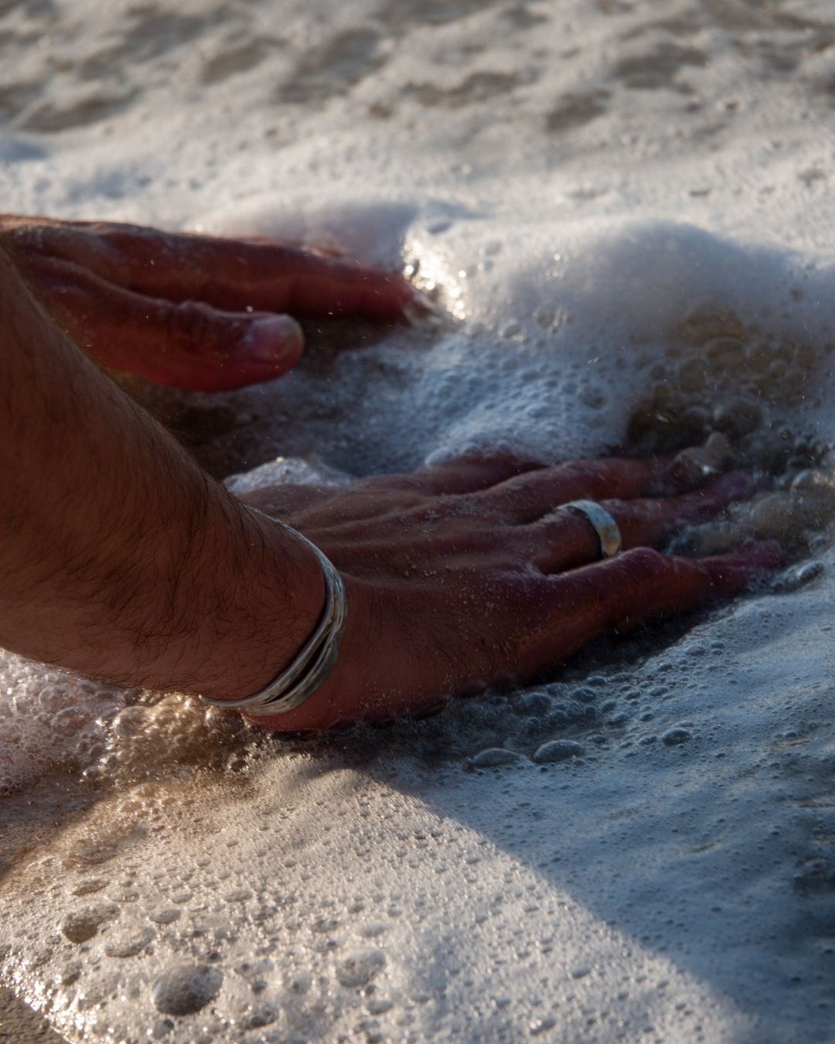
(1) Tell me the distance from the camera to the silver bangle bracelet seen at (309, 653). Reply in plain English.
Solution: Roughly 51.2 centimetres from the viewpoint.
